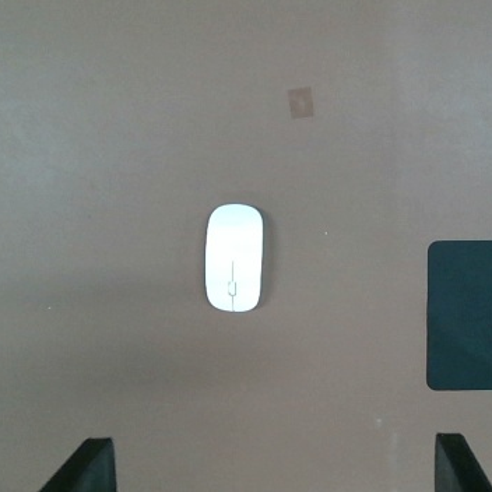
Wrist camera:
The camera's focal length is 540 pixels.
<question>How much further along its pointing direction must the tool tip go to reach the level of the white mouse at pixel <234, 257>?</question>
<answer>40.1 cm</answer>
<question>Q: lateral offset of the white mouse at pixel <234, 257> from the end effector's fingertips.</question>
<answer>7.1 cm left</answer>
